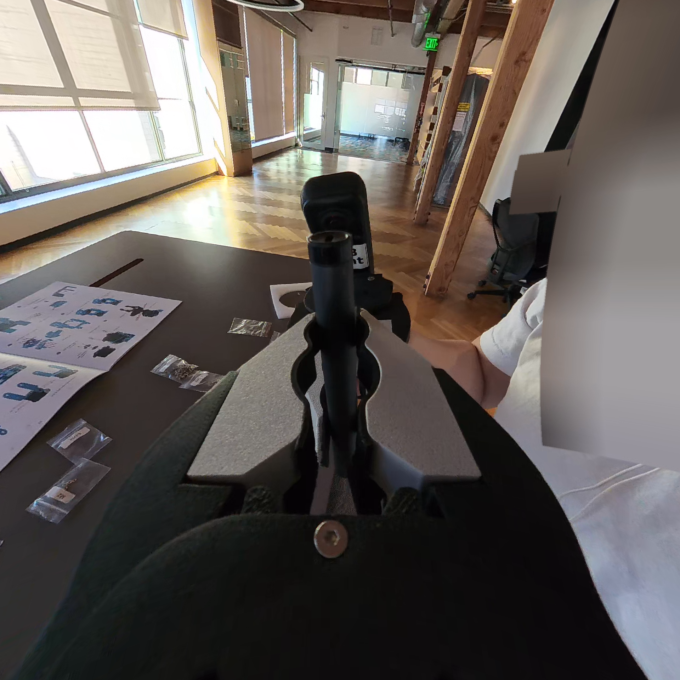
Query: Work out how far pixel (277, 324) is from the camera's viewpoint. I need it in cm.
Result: Around 57.7 cm.
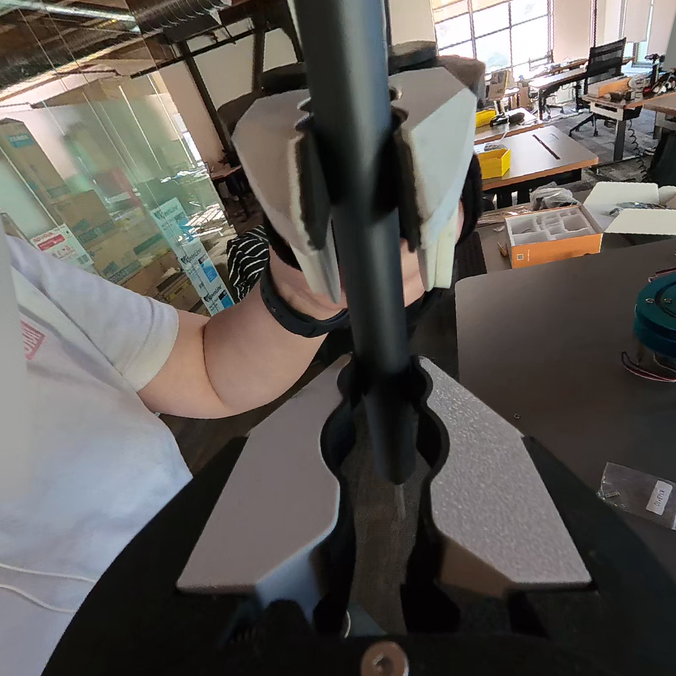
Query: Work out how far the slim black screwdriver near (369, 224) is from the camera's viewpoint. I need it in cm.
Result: Around 9.8 cm.
